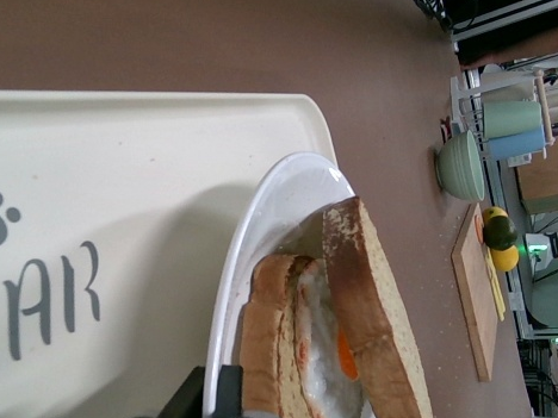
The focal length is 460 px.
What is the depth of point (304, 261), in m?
0.20
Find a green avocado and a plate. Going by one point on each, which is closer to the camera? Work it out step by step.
Green avocado: at (500, 231), depth ≈ 96.5 cm
Plate: at (305, 182), depth ≈ 23.2 cm
Comparison: 23.2 < 96.5
Closer: plate
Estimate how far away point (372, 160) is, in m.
0.49
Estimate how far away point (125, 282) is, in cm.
19.0
